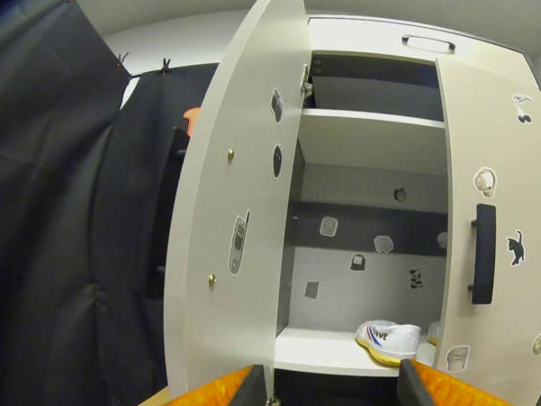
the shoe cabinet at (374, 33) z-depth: 50.1 cm
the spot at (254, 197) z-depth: 27.7 cm
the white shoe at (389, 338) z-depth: 34.9 cm
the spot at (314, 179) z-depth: 69.3 cm
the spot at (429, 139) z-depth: 48.1 cm
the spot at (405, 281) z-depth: 59.6 cm
